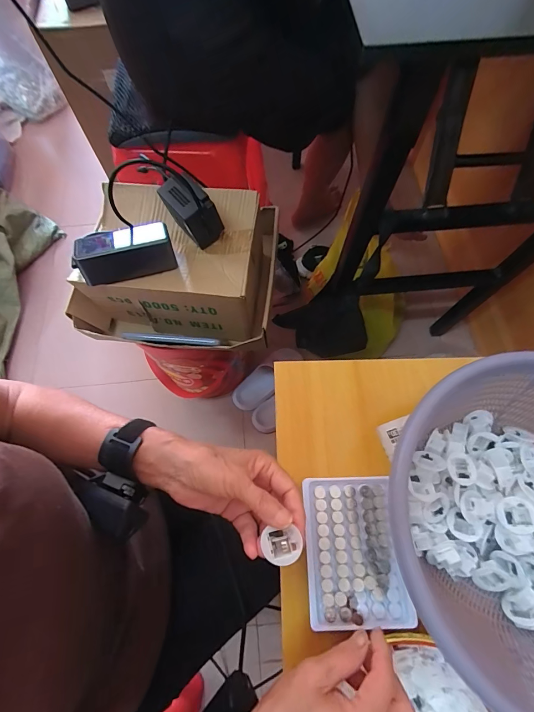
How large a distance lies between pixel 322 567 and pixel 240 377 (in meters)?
0.607

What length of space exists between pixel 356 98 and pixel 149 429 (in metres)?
0.797

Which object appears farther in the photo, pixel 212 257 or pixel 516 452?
pixel 212 257

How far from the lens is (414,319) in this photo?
1014mm

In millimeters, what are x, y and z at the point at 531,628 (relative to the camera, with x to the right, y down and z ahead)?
(246, 253, 312)

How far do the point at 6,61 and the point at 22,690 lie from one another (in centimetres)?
173.7

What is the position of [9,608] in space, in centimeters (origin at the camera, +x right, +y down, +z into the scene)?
(-14.9, 14.6, 19.4)

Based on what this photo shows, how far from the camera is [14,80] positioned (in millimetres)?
1124

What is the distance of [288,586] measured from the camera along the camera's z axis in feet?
1.076

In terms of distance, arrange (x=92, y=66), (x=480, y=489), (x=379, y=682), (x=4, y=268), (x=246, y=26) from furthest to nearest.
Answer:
(x=4, y=268), (x=92, y=66), (x=246, y=26), (x=480, y=489), (x=379, y=682)

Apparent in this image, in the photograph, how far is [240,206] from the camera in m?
0.524

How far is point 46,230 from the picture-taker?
3.484ft

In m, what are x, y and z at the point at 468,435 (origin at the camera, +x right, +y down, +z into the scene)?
(0.223, 0.088, 0.372)

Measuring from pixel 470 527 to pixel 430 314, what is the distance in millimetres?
801

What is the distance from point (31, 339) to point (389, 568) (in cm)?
118.6

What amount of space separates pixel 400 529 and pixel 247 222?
0.443 m

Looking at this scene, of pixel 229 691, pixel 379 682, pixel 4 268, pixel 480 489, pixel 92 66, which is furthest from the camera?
pixel 4 268

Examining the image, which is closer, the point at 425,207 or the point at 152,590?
the point at 152,590

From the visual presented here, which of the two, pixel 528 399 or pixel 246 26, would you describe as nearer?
pixel 528 399

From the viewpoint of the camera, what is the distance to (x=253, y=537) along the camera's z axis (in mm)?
285

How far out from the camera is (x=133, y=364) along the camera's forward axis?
3.739 feet

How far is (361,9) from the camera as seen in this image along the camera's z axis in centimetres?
40.5

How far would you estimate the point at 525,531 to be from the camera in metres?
0.321
